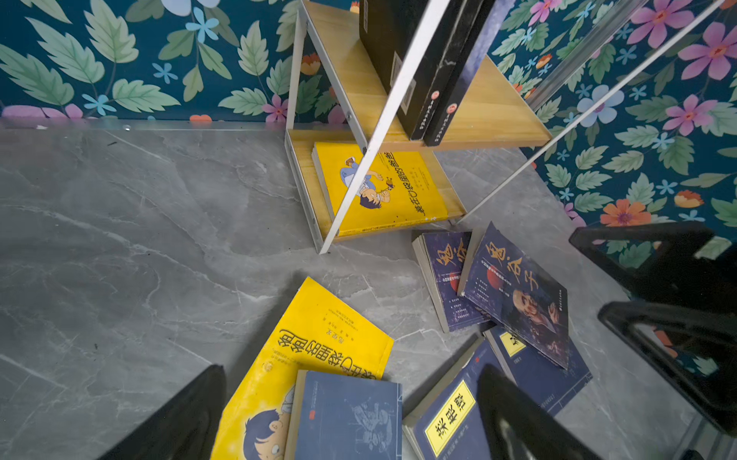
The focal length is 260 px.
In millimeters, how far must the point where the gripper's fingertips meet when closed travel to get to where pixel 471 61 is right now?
190

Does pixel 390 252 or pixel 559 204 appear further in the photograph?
pixel 559 204

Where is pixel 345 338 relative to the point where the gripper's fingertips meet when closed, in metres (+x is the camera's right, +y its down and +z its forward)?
(-0.010, 0.073, 0.229)

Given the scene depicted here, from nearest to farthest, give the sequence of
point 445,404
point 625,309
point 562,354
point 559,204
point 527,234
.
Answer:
point 625,309
point 445,404
point 562,354
point 527,234
point 559,204

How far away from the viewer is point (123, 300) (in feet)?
0.91

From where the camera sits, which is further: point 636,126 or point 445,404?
point 636,126

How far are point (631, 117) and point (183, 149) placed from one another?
93.5 cm

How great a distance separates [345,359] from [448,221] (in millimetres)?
320

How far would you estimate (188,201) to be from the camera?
0.35 metres

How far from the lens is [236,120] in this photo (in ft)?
1.52

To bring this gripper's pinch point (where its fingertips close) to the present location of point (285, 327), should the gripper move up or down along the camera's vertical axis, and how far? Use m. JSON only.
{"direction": "down", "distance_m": 0.052}

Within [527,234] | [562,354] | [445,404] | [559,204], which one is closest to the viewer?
[445,404]

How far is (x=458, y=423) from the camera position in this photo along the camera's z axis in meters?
0.32

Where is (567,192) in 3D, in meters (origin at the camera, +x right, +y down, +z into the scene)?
(0.608, -0.107, 0.730)

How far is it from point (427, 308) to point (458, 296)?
0.183 feet

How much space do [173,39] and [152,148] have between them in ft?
0.46

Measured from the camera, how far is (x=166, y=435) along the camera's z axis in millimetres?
65

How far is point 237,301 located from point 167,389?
0.329 ft

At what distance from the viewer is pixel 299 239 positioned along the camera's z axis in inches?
15.04

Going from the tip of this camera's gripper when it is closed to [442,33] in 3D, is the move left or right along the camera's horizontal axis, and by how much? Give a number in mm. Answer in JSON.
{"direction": "right", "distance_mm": 57}

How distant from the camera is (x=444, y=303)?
1.293 ft

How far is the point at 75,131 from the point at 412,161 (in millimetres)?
493

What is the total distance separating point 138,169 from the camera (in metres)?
0.35

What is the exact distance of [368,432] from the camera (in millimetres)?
278

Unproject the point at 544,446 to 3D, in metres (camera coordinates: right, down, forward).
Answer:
(0.046, 0.048, 0.062)

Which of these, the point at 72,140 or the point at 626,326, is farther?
the point at 72,140

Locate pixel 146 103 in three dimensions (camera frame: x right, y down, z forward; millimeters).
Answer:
(-311, -182, 387)
